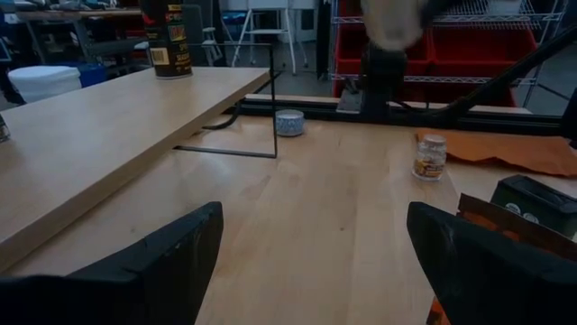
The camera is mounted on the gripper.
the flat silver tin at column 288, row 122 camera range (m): 0.579
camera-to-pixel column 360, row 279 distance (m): 0.279
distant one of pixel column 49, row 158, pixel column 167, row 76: pixel column 167, row 76
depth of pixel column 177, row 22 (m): 0.375
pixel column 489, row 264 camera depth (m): 0.069
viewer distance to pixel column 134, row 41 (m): 2.964
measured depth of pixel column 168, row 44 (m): 0.376
